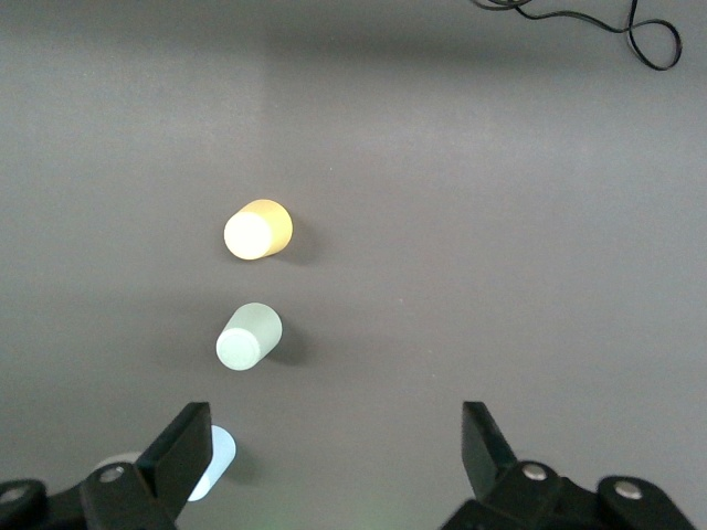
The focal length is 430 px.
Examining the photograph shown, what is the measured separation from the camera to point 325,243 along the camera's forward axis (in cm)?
58.8

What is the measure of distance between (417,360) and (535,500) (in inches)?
20.82

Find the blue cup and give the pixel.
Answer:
[215, 458]

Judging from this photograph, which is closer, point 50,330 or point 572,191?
point 572,191

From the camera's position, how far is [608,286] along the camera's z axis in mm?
584

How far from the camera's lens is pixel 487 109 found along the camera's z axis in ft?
1.797

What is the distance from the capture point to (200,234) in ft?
1.942

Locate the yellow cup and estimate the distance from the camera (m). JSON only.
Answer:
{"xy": [255, 230], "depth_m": 0.499}

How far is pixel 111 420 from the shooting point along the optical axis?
65.1cm

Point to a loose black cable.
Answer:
(629, 29)

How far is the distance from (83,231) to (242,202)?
233mm

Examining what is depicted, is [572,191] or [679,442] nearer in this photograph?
[572,191]

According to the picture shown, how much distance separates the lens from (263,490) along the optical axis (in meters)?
0.664

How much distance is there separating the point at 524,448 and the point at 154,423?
1.841 ft

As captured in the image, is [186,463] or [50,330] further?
[50,330]

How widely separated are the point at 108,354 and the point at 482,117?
0.627 m

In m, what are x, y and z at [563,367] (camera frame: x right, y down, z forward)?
(0.297, 0.144, 0.608)

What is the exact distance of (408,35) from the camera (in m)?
0.535

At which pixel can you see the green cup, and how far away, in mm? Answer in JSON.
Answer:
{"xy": [249, 336], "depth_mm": 530}

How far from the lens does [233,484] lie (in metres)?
0.664

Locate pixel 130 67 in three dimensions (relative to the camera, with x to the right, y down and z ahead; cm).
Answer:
(-29.5, -26.0, 55.4)
